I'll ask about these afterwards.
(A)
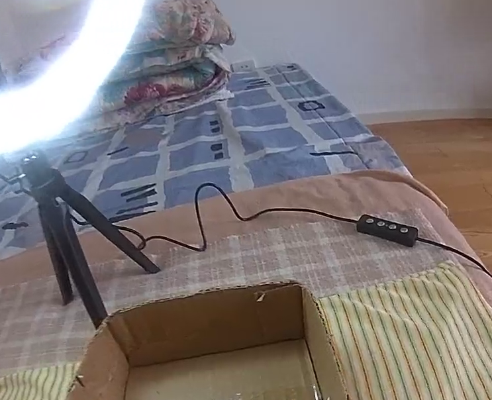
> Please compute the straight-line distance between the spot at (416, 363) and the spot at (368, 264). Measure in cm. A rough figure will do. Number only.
13
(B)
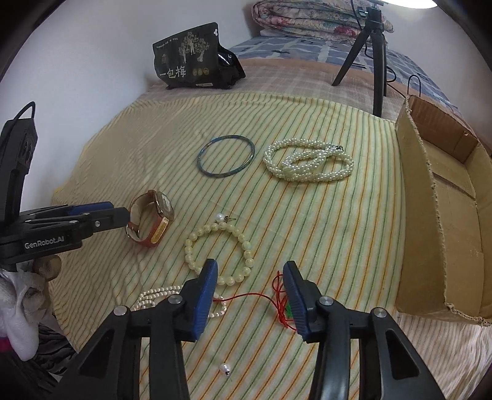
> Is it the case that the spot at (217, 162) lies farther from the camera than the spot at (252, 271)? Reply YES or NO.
YES.
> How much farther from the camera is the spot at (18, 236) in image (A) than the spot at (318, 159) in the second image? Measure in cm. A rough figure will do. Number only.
47
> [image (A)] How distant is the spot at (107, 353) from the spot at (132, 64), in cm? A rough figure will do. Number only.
91
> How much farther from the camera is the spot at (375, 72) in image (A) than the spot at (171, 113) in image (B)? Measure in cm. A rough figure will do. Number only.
128
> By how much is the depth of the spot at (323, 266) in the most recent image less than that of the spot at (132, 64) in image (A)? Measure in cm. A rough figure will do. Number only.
89
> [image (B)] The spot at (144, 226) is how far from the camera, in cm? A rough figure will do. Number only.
19
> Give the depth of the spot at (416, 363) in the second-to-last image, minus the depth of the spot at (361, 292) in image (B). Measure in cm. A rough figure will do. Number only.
15
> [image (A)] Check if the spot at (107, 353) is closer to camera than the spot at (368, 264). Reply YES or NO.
YES.
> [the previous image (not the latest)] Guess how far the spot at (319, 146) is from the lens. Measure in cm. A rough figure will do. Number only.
73
